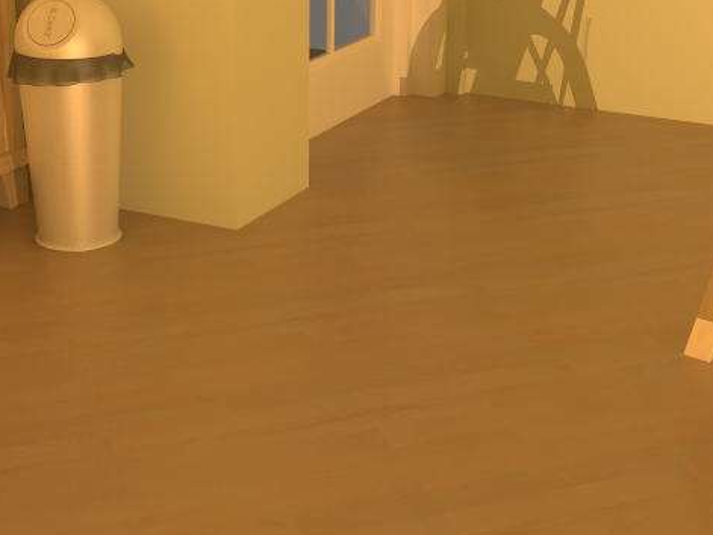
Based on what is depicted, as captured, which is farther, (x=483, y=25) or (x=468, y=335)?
(x=483, y=25)

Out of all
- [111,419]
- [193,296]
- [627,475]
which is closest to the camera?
[627,475]

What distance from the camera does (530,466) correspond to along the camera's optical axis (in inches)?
80.5

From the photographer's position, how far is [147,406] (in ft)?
7.28

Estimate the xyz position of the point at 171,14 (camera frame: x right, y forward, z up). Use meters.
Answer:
(-0.40, 2.88, 0.54)

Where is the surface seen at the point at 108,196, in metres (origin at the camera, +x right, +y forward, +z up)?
(-0.52, 2.85, 0.15)

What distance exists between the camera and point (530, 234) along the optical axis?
298cm

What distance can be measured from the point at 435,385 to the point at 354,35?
1778 millimetres

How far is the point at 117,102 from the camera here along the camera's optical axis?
9.20 ft

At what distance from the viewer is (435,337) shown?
247 centimetres

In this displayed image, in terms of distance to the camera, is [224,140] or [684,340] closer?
[684,340]

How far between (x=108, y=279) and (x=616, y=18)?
187 cm

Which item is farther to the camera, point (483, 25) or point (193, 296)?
point (483, 25)

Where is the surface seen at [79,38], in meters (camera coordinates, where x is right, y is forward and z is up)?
(-0.55, 2.68, 0.46)

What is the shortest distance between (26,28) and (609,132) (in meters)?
1.74

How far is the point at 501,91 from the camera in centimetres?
411

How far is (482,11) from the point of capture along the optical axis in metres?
4.05

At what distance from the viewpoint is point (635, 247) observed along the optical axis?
2.91m

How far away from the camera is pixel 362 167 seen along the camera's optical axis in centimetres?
343

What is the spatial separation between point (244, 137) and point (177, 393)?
0.84 meters

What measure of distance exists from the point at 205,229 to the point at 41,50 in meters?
0.55

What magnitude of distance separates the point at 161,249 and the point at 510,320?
79cm

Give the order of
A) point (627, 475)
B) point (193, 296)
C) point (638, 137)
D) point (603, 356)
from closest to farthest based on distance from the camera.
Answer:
point (627, 475) → point (603, 356) → point (193, 296) → point (638, 137)
